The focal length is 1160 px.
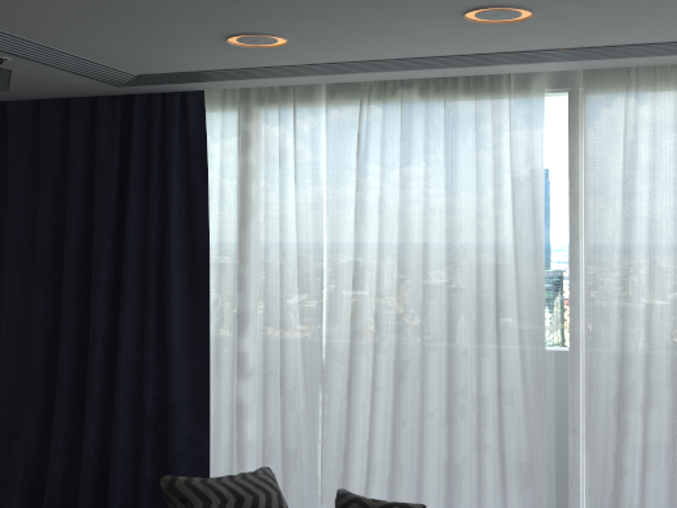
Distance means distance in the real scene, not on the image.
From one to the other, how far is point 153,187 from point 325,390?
55.1 inches

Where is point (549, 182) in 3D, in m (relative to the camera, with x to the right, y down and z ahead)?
(1.00, -0.34, 5.53)

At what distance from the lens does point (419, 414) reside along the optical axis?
5611mm

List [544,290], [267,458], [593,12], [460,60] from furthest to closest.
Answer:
[267,458] > [544,290] > [460,60] > [593,12]

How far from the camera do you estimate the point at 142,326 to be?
609 cm

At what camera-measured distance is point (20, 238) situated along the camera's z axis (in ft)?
20.8

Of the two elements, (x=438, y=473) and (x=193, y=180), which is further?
(x=193, y=180)

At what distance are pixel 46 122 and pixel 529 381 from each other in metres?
2.95

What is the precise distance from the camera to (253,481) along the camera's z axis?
5056mm

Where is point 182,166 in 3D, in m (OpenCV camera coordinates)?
(-0.82, -0.46, 6.06)

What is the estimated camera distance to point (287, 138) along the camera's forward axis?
5870 mm

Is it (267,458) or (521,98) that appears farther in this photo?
(267,458)

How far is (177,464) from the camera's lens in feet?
19.6

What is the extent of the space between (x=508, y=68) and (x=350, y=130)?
3.00 ft

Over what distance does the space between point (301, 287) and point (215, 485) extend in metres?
1.26

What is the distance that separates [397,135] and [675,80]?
135 cm

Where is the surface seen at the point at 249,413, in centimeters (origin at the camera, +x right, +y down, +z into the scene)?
(-46, 81, 594)

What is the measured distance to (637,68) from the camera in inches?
206

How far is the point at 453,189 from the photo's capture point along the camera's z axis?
5542 millimetres

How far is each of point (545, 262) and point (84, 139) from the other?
255 centimetres

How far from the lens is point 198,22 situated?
4.37 m

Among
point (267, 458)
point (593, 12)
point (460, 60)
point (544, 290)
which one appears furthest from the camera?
point (267, 458)
